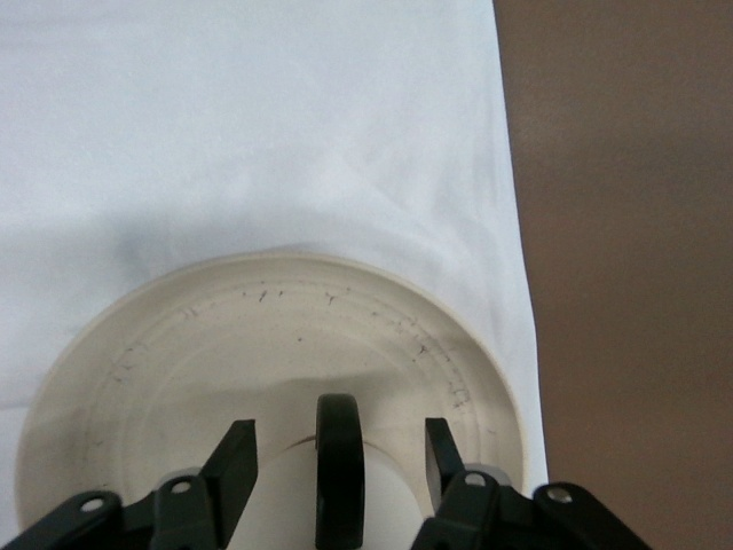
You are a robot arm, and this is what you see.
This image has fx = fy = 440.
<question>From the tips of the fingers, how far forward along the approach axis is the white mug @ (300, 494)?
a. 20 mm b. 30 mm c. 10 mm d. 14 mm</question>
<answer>b</answer>
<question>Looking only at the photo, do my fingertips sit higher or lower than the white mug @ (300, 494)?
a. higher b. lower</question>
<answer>a</answer>
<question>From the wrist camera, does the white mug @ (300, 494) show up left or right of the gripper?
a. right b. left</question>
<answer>b</answer>
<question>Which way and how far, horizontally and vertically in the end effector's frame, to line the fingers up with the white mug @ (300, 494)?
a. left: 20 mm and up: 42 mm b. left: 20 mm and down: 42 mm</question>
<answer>b</answer>
